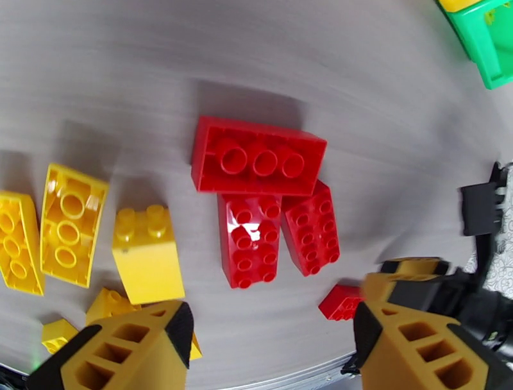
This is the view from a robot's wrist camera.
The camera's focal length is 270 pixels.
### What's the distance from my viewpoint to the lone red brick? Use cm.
Approximately 23.3 centimeters.

